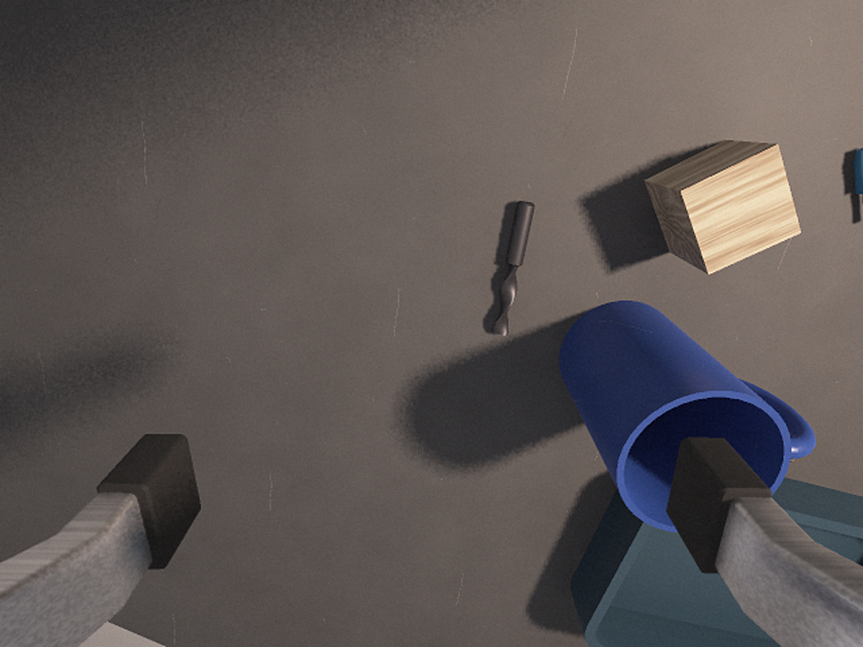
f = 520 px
the drill bit at column 514, row 262 side-to-side offset from the gripper axis (inches; positive means right):
+2
fingers to the mug forward along the tool axis (inches):
5
wrist frame vert delta from the gripper's centerline to the tray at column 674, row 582 (inches; positive means down):
+10
required fingertip move to reach the point at column 112, row 14 (inches; use signs: + is right and down and forward):
-6, -4, +8
end effector lateral offset to the tray (inches; count right as positive):
+7
